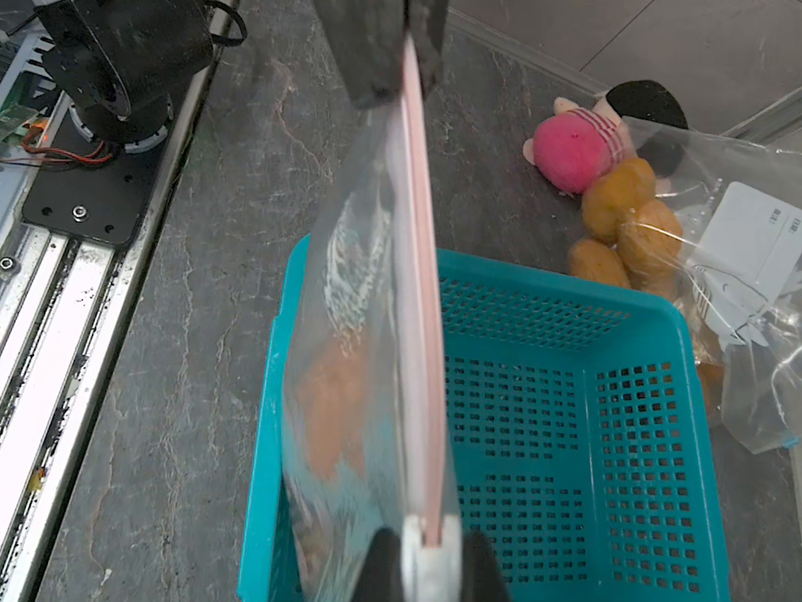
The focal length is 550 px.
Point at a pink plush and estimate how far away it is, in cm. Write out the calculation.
Location: (579, 147)
Edge pixels: (543, 173), (608, 118)
Apparent span = √((608 − 543)² + (173 − 118)²) = 85 px
Real span ≈ 8.6 cm
Depth = focal length × real span / apparent span = 550 × 8.6 / 85 = 55.6 cm
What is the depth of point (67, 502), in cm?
35.4
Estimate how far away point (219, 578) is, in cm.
36.0
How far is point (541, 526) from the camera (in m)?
0.466
